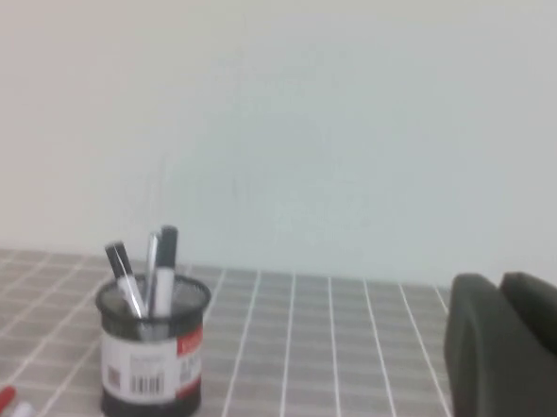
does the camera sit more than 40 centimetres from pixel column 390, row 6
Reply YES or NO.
YES

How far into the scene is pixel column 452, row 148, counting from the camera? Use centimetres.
approximately 73.1 centimetres

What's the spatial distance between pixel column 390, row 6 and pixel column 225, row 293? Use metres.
approximately 0.401 metres

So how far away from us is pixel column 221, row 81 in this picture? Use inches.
approximately 28.5 inches

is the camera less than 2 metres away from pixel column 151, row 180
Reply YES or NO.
YES

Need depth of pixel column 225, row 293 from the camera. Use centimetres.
approximately 69.9 centimetres

